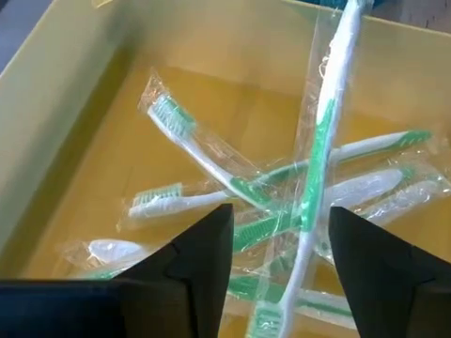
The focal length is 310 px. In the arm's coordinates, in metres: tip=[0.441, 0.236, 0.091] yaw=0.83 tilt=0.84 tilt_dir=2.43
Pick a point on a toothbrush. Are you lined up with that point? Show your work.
Toothbrush: at (271, 324)
Spot straight below the gripper: (281, 254)
Gap right in the image ≈ -0.006 m
Gap up in the image ≈ -0.030 m
Image right, in the arm's axes = (cos(yaw), sin(yaw)) = (cos(0.83), sin(0.83)) = (0.675, 0.738)
Image up, in the arm's axes = (-sin(yaw), cos(yaw)) = (-0.738, 0.675)
Move = gap right · image right + gap up · image up = -0.006 · (0.675, 0.738) + (-0.030) · (-0.738, 0.675) = (0.018, -0.025) m
New position = tip + move = (0.441, 0.236) + (0.018, -0.025) = (0.459, 0.211) m
Distance to move = √(0.018² + (-0.025)²) = 0.031 m
Lined up (within 0.02 m)? 0.031 ≥ 0.02, so no
